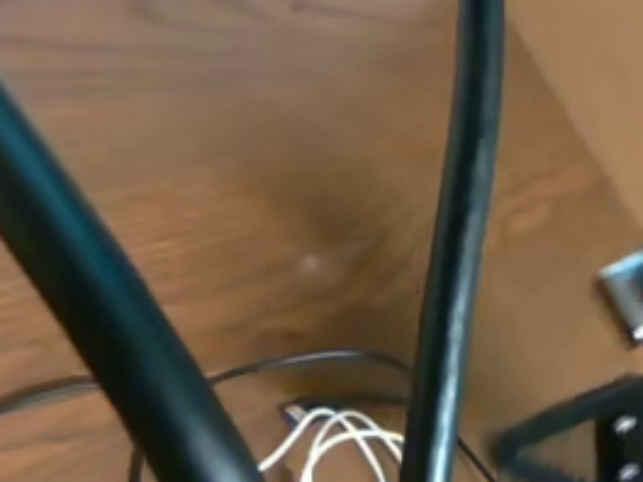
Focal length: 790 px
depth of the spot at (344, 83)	28 inches.
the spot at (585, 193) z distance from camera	35 inches.
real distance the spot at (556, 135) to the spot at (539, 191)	5 inches.
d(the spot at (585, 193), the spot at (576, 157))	2 inches.
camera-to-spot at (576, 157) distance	36 inches.
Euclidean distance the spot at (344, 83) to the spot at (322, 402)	12 inches.
